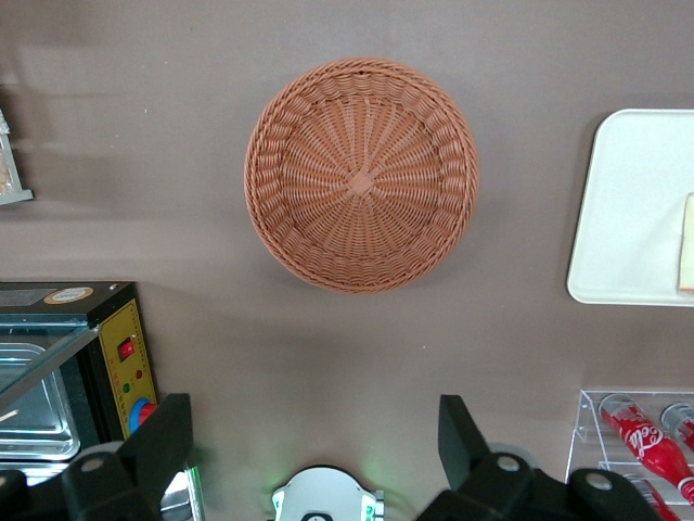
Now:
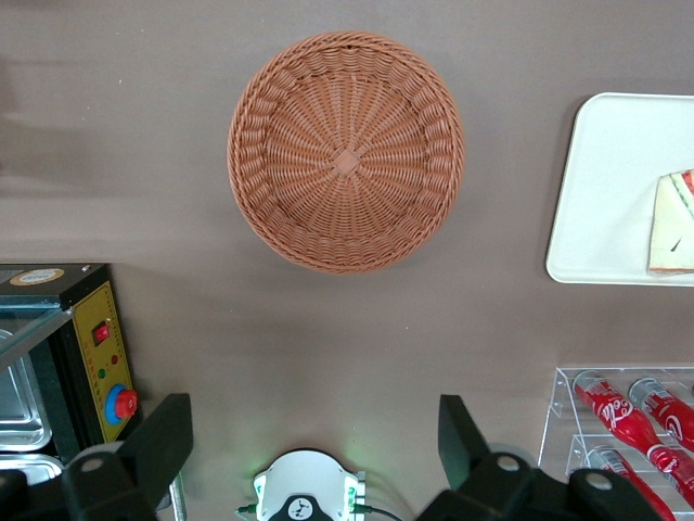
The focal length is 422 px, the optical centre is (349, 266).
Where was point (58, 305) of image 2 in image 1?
[85, 323]
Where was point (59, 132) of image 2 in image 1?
[90, 159]
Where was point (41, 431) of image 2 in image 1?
[71, 442]
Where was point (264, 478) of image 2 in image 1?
[282, 493]
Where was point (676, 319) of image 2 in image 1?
out of view
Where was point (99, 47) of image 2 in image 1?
[126, 79]
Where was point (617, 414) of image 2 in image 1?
[645, 442]
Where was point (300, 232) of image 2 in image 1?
[316, 253]
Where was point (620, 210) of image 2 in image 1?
[646, 228]
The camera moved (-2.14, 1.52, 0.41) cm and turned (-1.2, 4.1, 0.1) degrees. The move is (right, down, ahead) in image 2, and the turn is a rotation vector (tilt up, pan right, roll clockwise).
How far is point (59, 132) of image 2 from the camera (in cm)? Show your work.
Match in image 1: (90, 159)
Lens distortion: small
Corrected for the turn = (90, 159) rotated by (1.2, -4.1, -0.1) degrees = (45, 145)
Disparity in x = 45 - 59 = -14 px
Pixels from centre = 45 - 349 = -304 px
Depth = (focal length * move right - pixels from centre * move ahead) / disparity = (422 * (-2.14) - (-304) * 0.41) / (-14) = (-903.08 - (-124.64)) / (-14) = -778.44 / (-14) = 55.6 cm
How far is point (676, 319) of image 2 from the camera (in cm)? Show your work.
Match in image 1: out of view, so can't triangulate
Estimated depth ~ 66.2 cm
